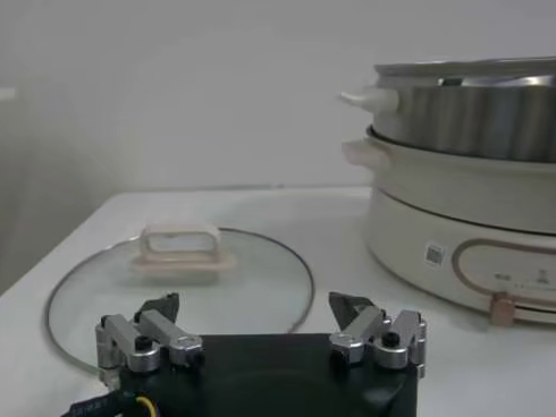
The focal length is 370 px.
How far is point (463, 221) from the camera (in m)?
0.32
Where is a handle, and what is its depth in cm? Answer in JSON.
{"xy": [375, 99], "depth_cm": 36.6}
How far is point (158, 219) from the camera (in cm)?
61.0
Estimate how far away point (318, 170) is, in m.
0.72
